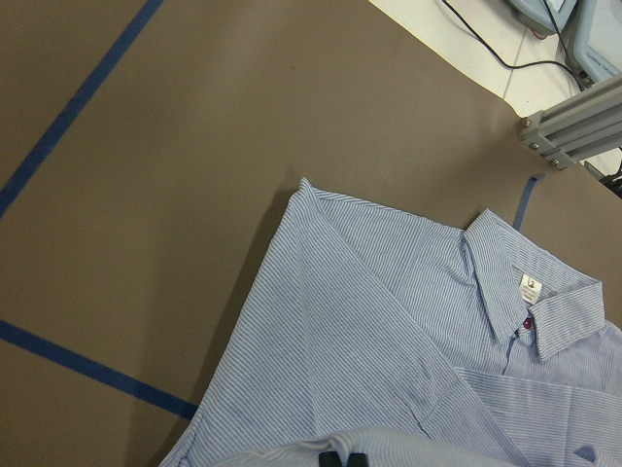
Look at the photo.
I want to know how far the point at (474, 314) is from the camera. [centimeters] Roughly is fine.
It's about 42 cm away.
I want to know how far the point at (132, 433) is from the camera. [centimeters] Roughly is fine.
It's about 30 cm away.
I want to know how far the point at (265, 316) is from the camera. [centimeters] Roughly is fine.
It's about 34 cm away.
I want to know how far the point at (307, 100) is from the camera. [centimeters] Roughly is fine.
It's about 40 cm away.
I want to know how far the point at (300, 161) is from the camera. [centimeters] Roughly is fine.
It's about 39 cm away.
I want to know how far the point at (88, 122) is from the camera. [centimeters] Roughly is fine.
It's about 32 cm away.
